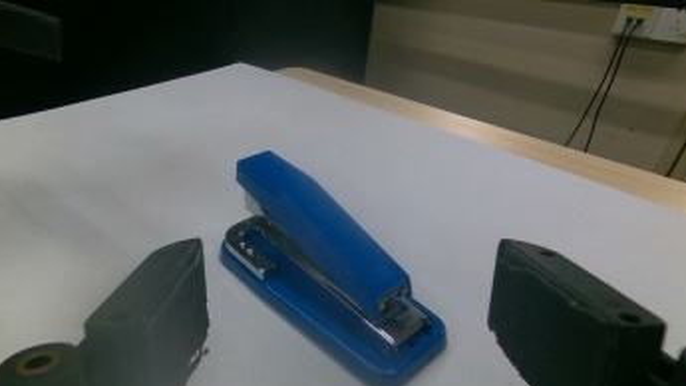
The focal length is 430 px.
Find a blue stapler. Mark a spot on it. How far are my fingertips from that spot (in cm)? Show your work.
Where the fingertips would meet: pixel (343, 263), depth ~ 11.2 cm
Blue stapler: pixel (299, 251), depth ~ 22.0 cm
Ahead = object depth - fingertip depth = 22.0 - 11.2 = 10.8 cm
Right of the fingertips ~ -1.4 cm
Down from the fingertips ~ 0.0 cm
Total distance = sqrt(ahead**2 + right**2 + down**2) = sqrt(10.8**2 + (-1.4)**2 + 0.0**2) = 10.9 cm
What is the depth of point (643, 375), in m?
0.06
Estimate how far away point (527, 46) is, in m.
1.25
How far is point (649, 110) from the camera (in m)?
1.16
